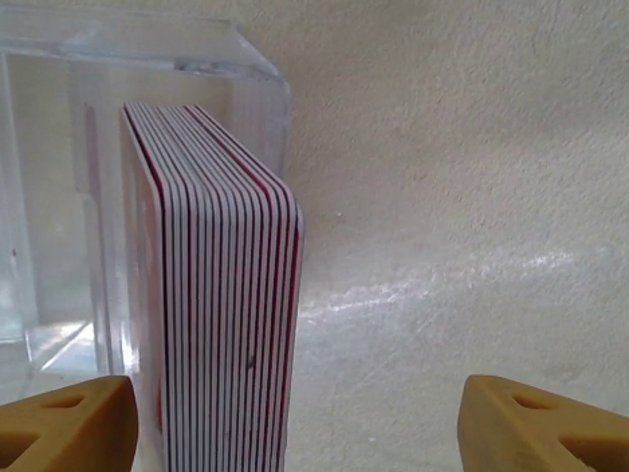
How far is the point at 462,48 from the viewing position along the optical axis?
0.123 metres

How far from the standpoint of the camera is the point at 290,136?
5.35 inches

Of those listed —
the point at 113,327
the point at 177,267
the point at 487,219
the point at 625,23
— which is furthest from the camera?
the point at 113,327

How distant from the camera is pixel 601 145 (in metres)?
0.129

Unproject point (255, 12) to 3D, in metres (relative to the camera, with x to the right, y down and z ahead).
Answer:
(-0.014, -0.054, 0.124)

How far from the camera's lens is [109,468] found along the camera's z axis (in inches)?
3.32

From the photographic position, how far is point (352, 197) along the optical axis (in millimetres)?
141

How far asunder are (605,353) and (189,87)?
0.136 meters

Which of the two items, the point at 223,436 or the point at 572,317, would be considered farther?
the point at 572,317

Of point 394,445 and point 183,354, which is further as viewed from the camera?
point 394,445

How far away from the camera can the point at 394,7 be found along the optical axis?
121 mm

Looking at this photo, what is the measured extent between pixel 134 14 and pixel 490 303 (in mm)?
122

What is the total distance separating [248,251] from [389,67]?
0.080 meters

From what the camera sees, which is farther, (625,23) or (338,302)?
(338,302)

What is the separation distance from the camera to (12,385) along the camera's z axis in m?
0.182

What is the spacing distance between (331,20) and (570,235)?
0.082 m

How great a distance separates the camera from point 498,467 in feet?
0.266

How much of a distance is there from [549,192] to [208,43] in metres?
0.094

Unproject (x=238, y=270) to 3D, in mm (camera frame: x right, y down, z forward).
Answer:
(-9, 4, 64)

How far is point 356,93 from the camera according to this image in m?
0.130

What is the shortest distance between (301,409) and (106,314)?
2.72 inches

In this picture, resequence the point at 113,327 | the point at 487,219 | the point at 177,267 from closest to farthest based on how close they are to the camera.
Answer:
the point at 177,267, the point at 487,219, the point at 113,327

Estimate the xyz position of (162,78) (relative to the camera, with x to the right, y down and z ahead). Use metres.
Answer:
(-0.039, -0.041, 0.133)
